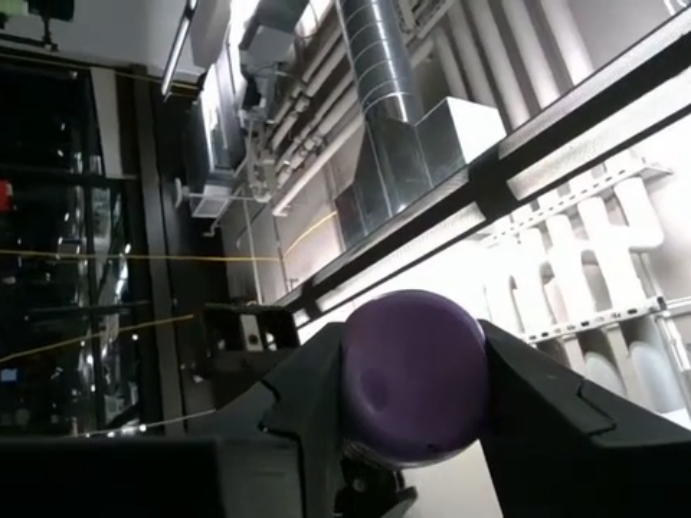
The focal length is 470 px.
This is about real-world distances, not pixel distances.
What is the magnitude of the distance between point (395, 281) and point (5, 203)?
3455 mm

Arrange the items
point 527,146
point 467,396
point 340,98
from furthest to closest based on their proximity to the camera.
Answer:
1. point 340,98
2. point 527,146
3. point 467,396

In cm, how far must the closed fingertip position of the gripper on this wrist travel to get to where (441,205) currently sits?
144.0

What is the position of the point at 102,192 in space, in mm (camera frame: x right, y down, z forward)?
(-2443, -675, 4818)

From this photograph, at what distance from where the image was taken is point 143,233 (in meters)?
4.89

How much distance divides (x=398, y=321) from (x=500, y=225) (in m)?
1.83

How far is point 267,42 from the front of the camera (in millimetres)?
3840

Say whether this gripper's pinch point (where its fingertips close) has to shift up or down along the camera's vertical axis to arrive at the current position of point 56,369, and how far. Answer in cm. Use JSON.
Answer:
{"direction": "down", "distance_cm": 91.6}

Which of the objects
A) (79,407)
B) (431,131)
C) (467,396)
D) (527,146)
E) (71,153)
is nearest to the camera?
(467,396)

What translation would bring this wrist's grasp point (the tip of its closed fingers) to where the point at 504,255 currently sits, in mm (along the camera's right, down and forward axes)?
(574, -33, 1589)

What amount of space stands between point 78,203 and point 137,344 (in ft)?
4.89

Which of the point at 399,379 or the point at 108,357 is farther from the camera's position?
the point at 108,357

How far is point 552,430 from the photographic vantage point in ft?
0.21

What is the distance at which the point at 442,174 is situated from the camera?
1753mm

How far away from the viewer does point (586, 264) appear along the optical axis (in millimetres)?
1482

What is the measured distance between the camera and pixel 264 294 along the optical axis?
4.62 m

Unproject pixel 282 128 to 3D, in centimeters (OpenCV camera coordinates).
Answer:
(-52.6, -110.6, 400.3)

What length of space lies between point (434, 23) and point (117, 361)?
3877 mm

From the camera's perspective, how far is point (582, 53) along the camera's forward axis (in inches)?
69.83

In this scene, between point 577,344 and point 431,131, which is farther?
point 431,131

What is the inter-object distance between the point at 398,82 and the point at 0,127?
13.824 feet

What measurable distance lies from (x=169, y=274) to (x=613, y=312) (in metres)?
4.42

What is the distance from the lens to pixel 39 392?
12.856 ft

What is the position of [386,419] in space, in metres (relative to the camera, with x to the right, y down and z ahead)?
(0.008, 0.030, 0.085)

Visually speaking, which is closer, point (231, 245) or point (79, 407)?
point (79, 407)

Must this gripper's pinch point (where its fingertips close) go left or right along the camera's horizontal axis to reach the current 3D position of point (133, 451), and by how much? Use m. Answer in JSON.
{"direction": "left", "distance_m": 0.031}

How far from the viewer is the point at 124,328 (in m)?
4.51
